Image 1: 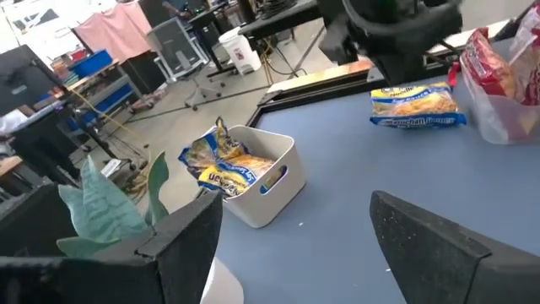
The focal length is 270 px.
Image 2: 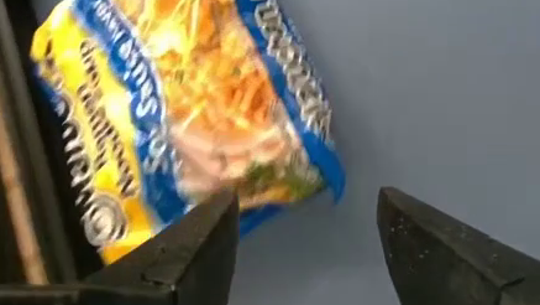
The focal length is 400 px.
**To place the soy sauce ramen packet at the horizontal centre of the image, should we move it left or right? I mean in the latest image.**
right

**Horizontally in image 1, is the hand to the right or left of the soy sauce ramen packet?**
left

